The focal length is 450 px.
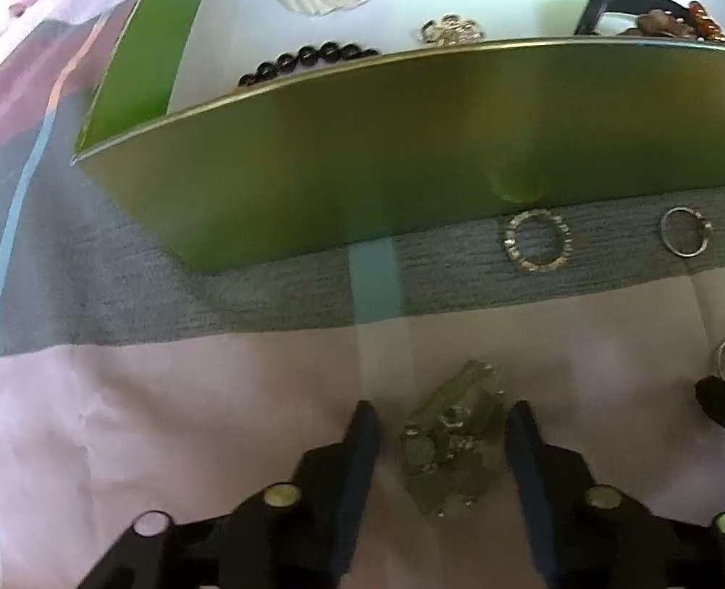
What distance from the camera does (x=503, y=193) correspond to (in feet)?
0.41

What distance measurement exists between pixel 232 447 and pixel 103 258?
0.10 m

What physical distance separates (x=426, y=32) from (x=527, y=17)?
0.06 m

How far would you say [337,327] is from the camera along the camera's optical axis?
0.452ft

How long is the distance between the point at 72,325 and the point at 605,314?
0.662 ft

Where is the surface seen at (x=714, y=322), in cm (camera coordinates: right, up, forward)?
(11.5, -0.9, 11.4)

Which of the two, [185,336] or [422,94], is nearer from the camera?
[422,94]

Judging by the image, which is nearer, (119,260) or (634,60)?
(634,60)

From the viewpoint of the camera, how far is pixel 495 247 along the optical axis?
0.14 m

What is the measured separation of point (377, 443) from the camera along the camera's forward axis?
0.381ft

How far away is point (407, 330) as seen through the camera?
13.3cm

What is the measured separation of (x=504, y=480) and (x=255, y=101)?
4.47 inches

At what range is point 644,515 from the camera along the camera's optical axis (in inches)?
2.44

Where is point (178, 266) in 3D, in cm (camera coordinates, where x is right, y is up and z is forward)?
(-6.9, 1.0, 15.6)

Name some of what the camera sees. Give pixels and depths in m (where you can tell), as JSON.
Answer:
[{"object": "green box", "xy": [483, 151], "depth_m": 0.106}, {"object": "black bead bracelet", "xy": [303, 60]}, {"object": "small charm", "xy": [452, 32], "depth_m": 0.157}]

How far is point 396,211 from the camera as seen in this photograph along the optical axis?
13.0cm

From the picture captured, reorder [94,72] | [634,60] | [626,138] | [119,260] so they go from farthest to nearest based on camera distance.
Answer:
[94,72] → [119,260] → [626,138] → [634,60]

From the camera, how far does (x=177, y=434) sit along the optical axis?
13.5 cm
